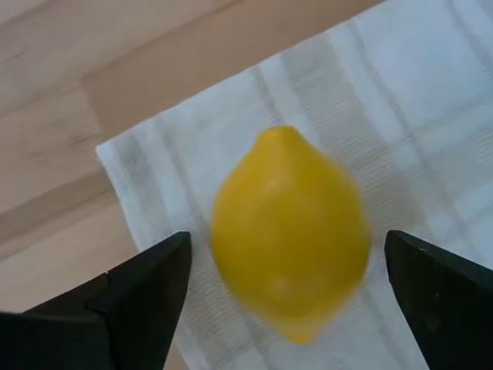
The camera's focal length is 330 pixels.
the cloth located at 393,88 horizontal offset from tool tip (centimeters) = 4 right
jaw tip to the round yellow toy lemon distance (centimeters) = 3
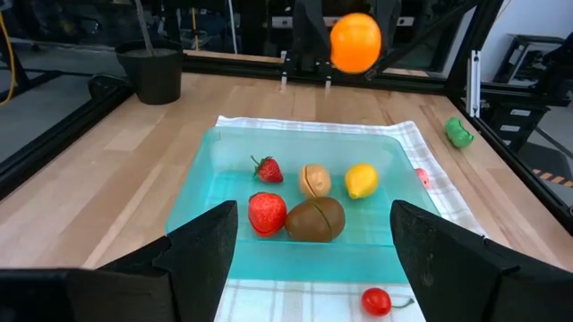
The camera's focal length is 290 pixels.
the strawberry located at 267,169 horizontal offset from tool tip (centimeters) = 4 left
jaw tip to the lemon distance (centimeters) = 27
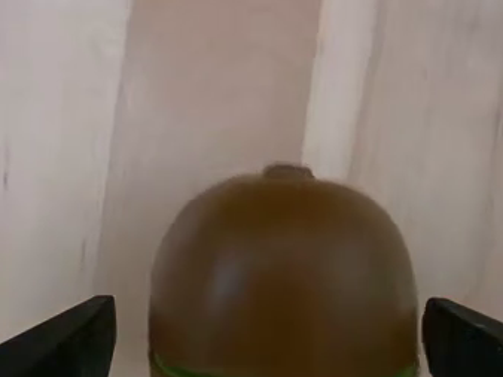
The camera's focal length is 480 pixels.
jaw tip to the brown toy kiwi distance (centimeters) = 4
